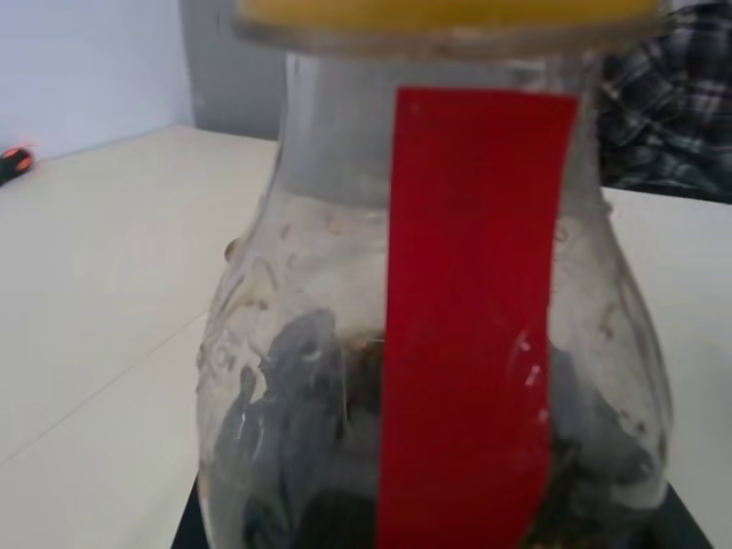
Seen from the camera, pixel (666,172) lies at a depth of 77 cm.
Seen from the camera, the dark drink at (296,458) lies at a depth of 6 cm.
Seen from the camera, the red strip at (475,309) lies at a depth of 7 cm.
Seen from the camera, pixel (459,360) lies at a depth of 6 cm.
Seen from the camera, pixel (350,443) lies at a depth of 6 cm.
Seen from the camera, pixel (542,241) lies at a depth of 7 cm.
